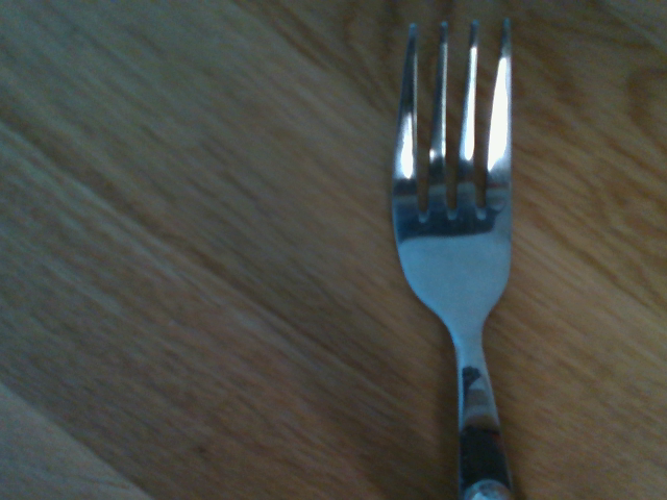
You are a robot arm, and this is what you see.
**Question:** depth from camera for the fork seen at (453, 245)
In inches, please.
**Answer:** about 5.8 inches

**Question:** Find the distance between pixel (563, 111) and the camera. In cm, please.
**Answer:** about 14.9 centimetres

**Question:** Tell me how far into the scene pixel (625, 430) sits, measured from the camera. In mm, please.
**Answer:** about 145 millimetres

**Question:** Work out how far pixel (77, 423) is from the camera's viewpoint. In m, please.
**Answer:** about 0.146 metres

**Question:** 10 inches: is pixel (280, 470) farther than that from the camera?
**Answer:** nope

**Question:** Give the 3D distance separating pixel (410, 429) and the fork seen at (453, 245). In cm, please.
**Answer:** about 4.4 centimetres

